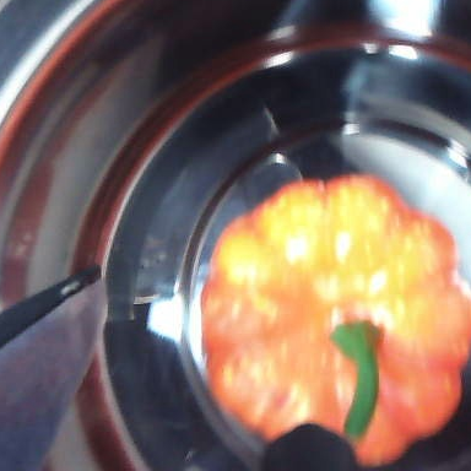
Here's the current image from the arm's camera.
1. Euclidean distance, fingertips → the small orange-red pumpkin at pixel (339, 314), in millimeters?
13 mm
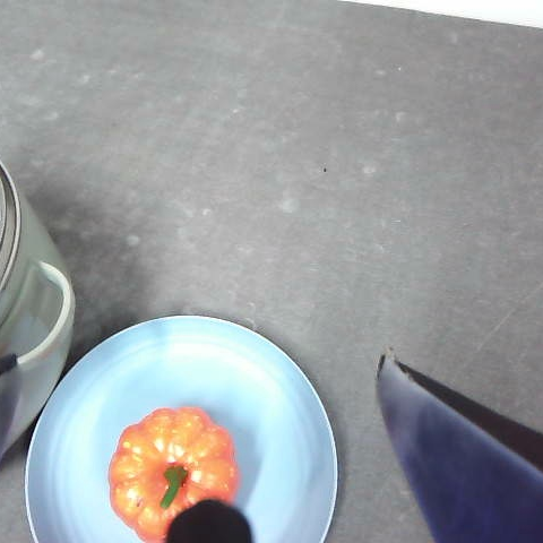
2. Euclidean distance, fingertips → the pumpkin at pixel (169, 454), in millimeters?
184 mm
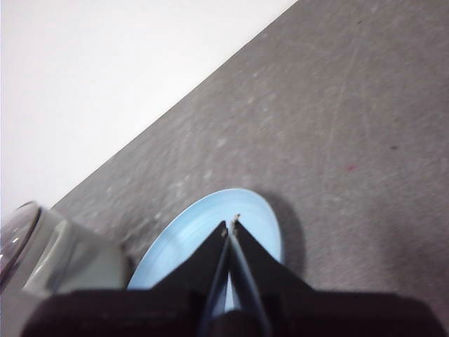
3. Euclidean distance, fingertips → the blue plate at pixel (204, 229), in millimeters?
228 mm
